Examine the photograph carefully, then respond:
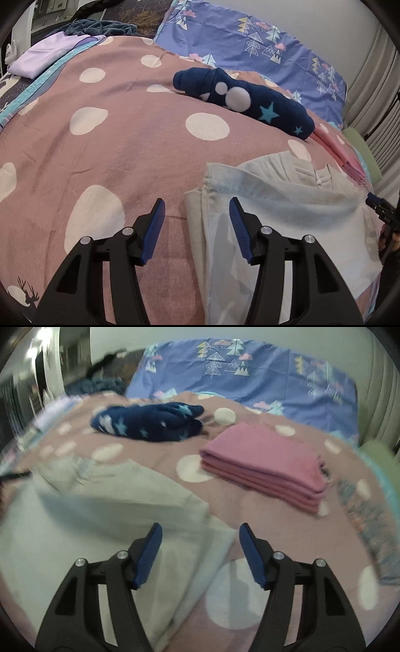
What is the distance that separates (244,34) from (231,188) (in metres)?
0.959

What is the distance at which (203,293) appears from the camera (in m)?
0.086

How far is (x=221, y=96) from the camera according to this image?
12.91 inches

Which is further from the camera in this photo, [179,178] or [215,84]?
[215,84]

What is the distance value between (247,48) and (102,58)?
0.775 m

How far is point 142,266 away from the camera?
62mm

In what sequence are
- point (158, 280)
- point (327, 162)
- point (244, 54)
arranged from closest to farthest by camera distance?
1. point (158, 280)
2. point (327, 162)
3. point (244, 54)

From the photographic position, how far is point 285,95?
32.6cm

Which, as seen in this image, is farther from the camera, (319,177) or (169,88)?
(169,88)

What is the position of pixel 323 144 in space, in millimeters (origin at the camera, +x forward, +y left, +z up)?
(402, -433, 64)

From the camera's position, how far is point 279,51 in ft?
2.214

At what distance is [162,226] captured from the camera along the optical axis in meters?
0.121

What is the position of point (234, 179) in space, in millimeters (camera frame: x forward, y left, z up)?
(144, -35, -17)

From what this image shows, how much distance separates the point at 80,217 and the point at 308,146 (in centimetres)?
42.5

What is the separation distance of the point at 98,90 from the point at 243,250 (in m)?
0.349

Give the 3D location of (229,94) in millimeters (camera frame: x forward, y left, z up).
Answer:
(320, -71, 153)

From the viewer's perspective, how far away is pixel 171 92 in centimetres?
30.5

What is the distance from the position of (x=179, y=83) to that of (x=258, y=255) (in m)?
0.360

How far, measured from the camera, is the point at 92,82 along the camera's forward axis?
0.837 ft

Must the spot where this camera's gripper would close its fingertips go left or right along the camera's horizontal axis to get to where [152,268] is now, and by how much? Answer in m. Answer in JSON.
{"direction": "left", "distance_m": 0.036}

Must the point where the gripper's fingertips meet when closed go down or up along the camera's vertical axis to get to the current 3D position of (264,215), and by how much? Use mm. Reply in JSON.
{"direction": "down", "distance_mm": 20}

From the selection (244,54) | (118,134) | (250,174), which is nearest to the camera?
(250,174)

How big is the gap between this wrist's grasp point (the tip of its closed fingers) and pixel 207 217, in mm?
16

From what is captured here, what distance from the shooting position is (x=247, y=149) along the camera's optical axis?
0.205 m

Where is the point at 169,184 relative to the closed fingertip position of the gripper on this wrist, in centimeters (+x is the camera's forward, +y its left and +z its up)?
(1.7, 2.8, 1.3)

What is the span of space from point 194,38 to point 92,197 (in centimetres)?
91.4

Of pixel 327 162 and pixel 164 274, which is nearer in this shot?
pixel 164 274
